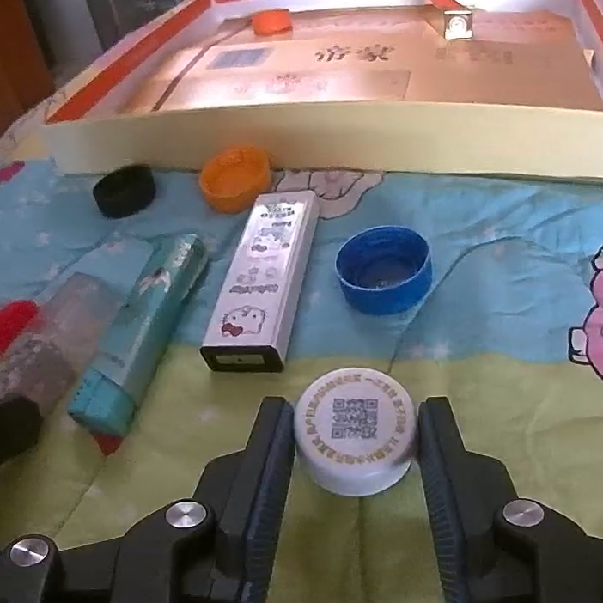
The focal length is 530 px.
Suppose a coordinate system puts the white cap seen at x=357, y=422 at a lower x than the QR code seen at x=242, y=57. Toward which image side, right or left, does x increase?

left

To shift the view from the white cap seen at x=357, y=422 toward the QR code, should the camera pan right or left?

left

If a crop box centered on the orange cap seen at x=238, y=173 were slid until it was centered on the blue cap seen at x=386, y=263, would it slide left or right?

right

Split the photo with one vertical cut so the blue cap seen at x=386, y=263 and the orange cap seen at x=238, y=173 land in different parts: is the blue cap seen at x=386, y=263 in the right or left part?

right

